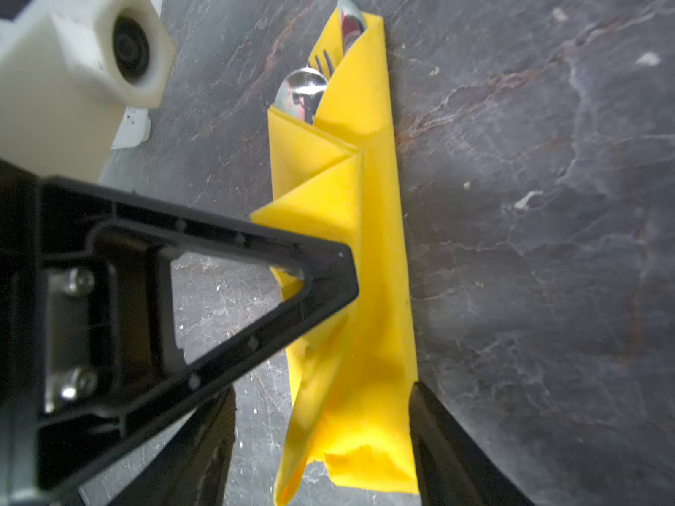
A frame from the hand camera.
What planar nudge makes the fingers point straight at the spoon seen at 301,90?
A) left: 0.8 cm, down: 8.7 cm
B) left: 0.8 cm, up: 8.7 cm
Answer: B)
